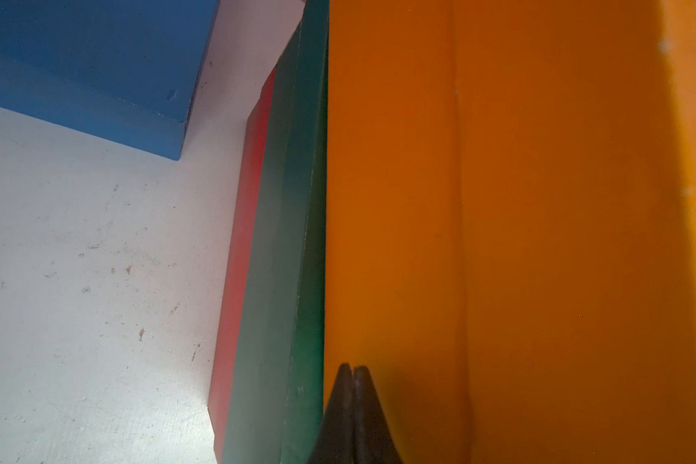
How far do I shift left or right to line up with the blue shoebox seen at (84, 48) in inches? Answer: 7.1 inches to the left
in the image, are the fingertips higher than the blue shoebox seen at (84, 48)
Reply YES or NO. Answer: NO
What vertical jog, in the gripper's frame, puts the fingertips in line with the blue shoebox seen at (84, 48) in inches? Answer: 4.1 inches up
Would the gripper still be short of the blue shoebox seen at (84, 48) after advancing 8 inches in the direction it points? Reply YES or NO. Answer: NO
